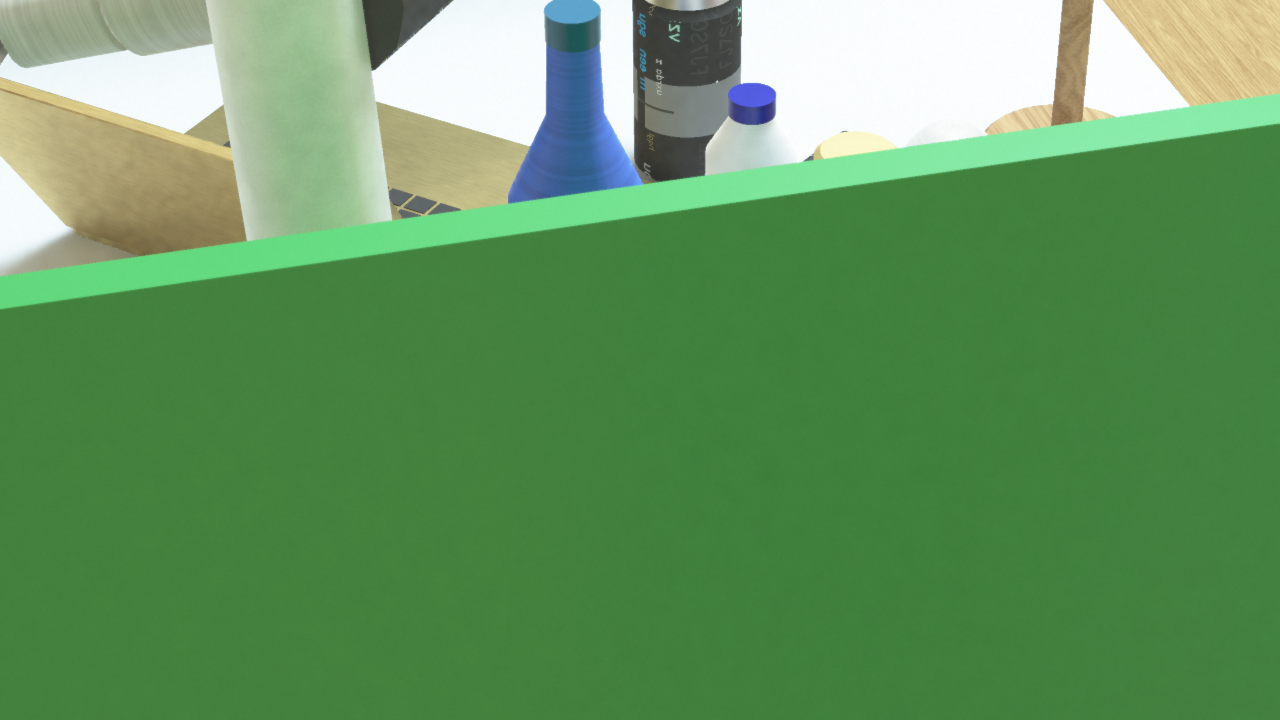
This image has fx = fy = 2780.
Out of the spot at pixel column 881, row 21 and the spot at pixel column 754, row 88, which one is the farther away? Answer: the spot at pixel column 881, row 21
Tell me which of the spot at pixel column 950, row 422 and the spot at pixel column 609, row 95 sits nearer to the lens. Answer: the spot at pixel column 950, row 422
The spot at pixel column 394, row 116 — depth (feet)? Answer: roughly 6.3 ft
